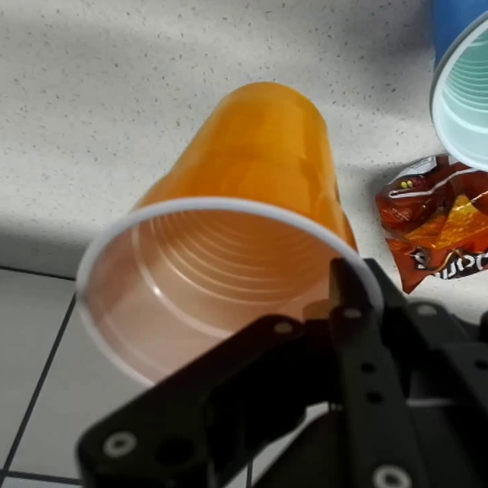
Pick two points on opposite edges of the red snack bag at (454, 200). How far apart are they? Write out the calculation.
Physical size ≈ 10.0 cm
Endpoints: (441, 154), (476, 271)
Size in pixels = √((476 − 441)² + (271 − 154)²) = 122 px
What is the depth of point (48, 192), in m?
0.456
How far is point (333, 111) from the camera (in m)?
0.373
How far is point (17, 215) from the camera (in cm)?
48.1
